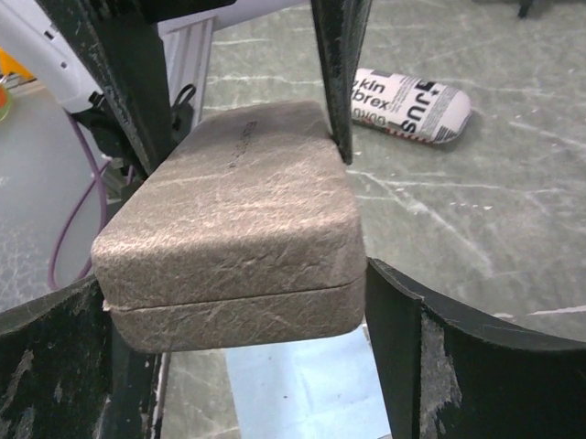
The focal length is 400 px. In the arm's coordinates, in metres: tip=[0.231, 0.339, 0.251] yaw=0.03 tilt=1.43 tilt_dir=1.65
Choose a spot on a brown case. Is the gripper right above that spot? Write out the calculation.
Brown case: at (232, 262)
Where the gripper would land: (251, 267)
Offset right in the picture ~ 0.016 m (measured in the arm's xy plane; from this camera angle, the point appears left of the landing spot)
Offset up in the picture ~ -0.024 m
Picture right, in the arm's axes = (cos(yaw), sin(yaw)) = (cos(0.03), sin(0.03)) = (1.000, 0.030)
Picture up, in the arm's axes = (-sin(yaw), cos(yaw)) = (-0.030, 1.000)
Move = offset right * picture right + offset up * picture up = 0.016 * (1.000, 0.030) + (-0.024) * (-0.030, 1.000) = (0.017, -0.024) m
New position = tip + move = (0.231, 0.339) + (0.017, -0.024) = (0.248, 0.315) m
Length of the move = sqrt(0.017**2 + (-0.024)**2) = 0.029 m
Lined up (within 0.02 m)? 0.029 >= 0.02, so no
